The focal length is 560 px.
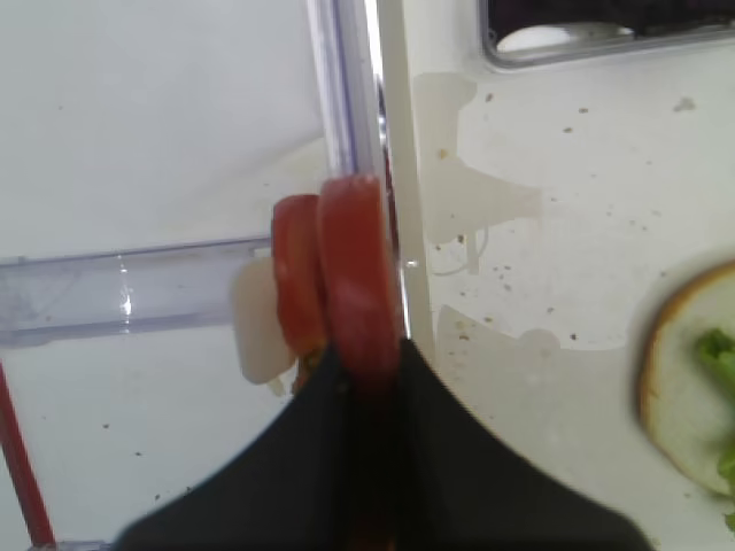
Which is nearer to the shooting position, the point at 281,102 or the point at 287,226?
the point at 287,226

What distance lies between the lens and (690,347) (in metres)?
0.200

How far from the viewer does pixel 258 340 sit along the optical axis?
16.8 cm

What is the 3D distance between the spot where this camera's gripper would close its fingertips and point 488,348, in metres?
0.112

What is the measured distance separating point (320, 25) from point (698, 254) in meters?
0.159

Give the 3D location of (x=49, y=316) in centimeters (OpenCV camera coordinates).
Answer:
(-13.3, 2.8, 23.8)

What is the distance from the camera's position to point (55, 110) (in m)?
0.215

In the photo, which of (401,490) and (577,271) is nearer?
(401,490)

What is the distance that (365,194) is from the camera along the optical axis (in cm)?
11.0

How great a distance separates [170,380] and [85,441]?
0.171ft

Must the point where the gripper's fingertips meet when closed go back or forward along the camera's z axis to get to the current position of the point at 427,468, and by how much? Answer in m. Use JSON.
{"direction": "back", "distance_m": 0.051}

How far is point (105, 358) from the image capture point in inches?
9.47

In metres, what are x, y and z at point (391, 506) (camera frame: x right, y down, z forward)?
(0.004, 0.050, 0.109)

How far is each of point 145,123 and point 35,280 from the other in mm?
83

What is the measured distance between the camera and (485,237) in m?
0.212

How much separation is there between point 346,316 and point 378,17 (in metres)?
0.130

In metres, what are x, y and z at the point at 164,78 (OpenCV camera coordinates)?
(-0.075, -0.063, 0.209)

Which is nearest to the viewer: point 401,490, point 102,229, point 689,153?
point 401,490

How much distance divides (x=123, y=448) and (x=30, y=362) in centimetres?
5.5

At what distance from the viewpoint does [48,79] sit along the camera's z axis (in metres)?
0.213

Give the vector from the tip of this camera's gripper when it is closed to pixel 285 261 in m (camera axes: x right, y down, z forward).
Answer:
(-0.025, -0.025, 0.042)

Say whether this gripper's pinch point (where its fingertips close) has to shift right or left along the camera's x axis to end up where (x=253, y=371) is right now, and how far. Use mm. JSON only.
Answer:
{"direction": "left", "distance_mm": 36}

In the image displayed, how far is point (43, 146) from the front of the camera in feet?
0.720

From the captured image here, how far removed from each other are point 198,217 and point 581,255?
14.7 cm

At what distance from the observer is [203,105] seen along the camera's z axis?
21.0cm

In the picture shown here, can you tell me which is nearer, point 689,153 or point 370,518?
point 370,518

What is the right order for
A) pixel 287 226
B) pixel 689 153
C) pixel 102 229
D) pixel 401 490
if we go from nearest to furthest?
pixel 401 490, pixel 287 226, pixel 689 153, pixel 102 229
